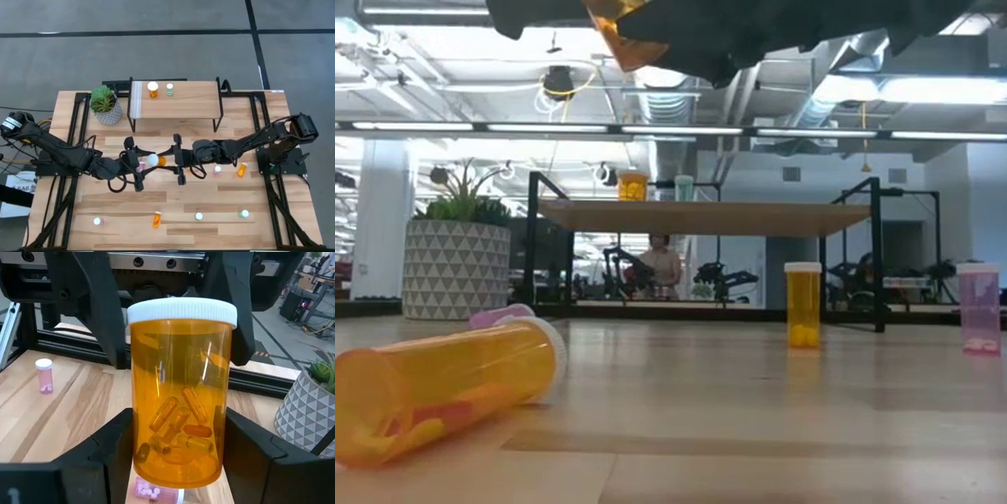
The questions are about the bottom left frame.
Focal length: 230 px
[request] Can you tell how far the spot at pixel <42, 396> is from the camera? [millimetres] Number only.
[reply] 407
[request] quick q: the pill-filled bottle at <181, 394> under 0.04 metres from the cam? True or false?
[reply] False
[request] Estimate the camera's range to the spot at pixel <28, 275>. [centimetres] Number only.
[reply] 13.9
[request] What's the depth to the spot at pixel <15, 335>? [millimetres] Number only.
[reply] 491
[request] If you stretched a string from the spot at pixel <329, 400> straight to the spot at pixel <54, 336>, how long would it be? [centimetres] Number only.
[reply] 57.7
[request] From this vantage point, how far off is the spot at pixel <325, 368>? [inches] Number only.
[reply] 16.0
